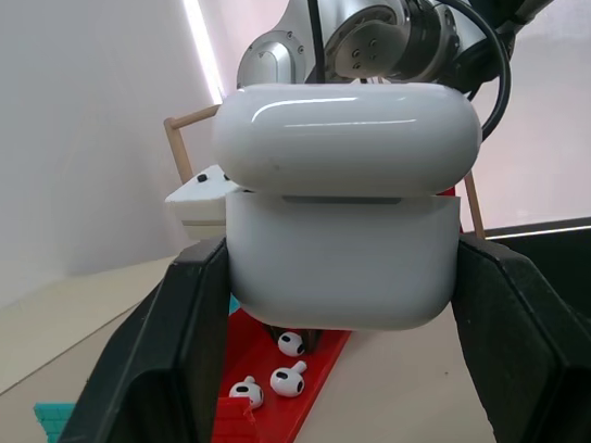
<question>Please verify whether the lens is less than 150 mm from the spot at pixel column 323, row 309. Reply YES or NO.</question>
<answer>YES</answer>
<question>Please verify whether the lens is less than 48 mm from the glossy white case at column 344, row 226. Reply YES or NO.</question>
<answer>NO</answer>
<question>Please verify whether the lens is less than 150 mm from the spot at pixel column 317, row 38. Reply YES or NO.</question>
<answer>NO</answer>
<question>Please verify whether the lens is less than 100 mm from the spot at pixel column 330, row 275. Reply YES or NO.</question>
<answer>YES</answer>
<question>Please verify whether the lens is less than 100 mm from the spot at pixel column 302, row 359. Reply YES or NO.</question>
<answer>NO</answer>
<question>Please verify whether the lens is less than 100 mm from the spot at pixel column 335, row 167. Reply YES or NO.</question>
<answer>YES</answer>
